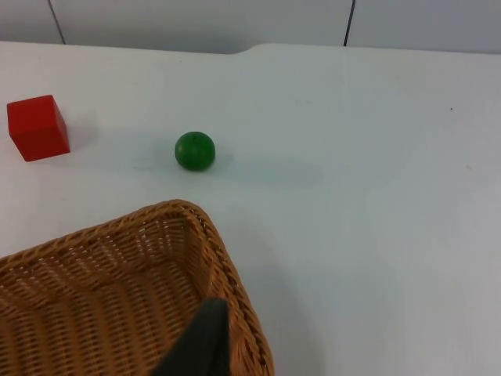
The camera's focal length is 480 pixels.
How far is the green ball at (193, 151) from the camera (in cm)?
51.6
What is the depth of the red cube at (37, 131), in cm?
52.9
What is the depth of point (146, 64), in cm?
64.6
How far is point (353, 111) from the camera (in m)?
0.599
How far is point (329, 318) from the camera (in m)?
0.443
